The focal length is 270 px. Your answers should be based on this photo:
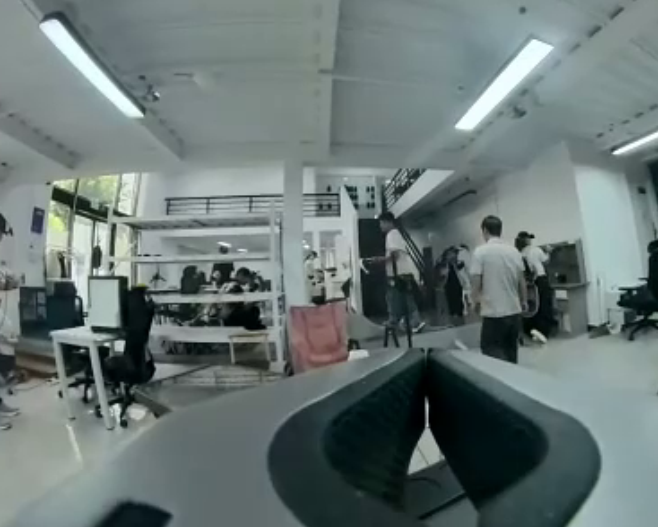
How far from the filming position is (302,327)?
3137 mm

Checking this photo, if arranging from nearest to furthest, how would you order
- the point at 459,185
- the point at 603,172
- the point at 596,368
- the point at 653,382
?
1. the point at 653,382
2. the point at 596,368
3. the point at 603,172
4. the point at 459,185

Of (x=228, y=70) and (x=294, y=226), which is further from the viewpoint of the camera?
(x=294, y=226)

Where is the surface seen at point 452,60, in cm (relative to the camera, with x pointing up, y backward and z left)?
(167.7, -167.6, -91.2)

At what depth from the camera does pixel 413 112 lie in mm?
2546

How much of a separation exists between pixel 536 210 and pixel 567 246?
831 millimetres

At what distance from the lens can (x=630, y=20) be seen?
639 millimetres

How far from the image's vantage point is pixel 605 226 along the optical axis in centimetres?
251.1

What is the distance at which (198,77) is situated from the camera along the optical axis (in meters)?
1.744

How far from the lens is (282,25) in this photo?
1555 mm

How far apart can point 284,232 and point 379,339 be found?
5.428 ft

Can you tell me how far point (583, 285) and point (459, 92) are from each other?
3026mm

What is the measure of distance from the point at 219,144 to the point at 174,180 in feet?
19.459

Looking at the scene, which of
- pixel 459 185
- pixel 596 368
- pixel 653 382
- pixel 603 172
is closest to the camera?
pixel 653 382

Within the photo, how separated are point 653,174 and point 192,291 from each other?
830.5cm

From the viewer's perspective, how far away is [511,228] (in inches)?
154.91

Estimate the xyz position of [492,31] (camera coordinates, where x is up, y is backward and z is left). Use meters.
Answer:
(1.711, -1.288, -1.075)

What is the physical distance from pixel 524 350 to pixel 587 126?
127.14 inches

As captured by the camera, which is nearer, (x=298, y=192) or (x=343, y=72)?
(x=343, y=72)

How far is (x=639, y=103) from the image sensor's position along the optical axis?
57.14 inches

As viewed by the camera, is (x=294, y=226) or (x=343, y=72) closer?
(x=343, y=72)

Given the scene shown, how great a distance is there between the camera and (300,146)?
11.108 feet

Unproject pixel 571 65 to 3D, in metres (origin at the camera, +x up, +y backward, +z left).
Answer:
(1.713, -1.313, -1.980)
